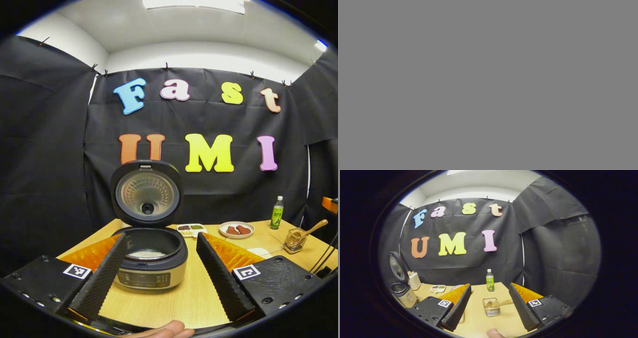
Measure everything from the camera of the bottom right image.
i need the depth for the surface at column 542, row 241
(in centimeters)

about 54.7 cm

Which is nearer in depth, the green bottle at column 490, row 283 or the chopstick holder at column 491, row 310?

the chopstick holder

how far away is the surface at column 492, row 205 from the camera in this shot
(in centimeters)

about 91.5 cm

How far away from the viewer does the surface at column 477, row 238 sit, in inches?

about 34.6 in

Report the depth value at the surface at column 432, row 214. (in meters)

about 0.685 m

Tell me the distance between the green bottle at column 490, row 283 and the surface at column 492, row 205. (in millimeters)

about 1182 mm

